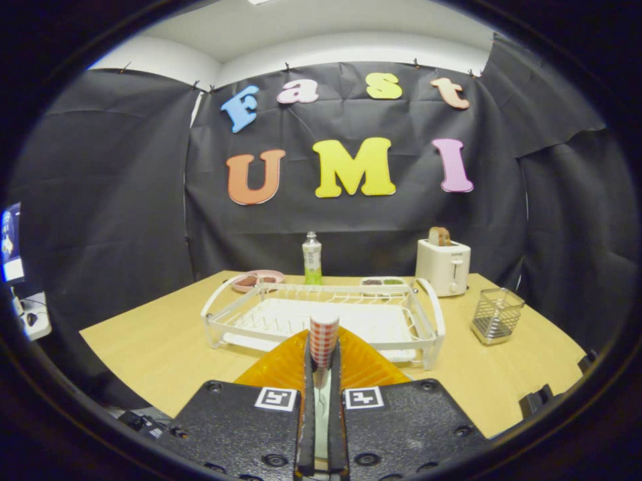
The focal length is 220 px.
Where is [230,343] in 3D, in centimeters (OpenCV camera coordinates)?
(-17.3, 22.2, 33.6)

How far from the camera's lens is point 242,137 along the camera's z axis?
0.914 metres

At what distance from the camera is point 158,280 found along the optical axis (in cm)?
76.0

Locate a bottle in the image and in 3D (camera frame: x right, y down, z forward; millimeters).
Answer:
[311,258], at (-27, 62, 653)

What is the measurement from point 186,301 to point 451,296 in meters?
0.790

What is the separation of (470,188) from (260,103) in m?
1.157

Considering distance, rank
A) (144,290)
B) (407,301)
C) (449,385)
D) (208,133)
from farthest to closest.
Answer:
(208,133), (144,290), (407,301), (449,385)

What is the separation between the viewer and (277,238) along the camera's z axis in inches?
36.09

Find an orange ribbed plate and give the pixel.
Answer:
(358, 366)

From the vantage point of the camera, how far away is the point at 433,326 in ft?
1.216

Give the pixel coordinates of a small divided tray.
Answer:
(383, 282)

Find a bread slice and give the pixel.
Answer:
(439,236)

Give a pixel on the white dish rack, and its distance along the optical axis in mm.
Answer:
(371, 326), 402 mm

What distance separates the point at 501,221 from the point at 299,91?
1.245 metres

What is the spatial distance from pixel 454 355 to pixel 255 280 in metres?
0.648

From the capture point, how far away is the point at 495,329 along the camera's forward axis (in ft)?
0.817

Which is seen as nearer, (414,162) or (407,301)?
(407,301)

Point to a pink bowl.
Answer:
[261, 274]

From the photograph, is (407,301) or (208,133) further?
(208,133)

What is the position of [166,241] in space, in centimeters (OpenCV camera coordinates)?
(-72.6, -0.1, 82.4)

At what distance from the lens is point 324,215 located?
2.919 feet

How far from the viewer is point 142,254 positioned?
2.244 feet

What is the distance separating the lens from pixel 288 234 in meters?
0.910
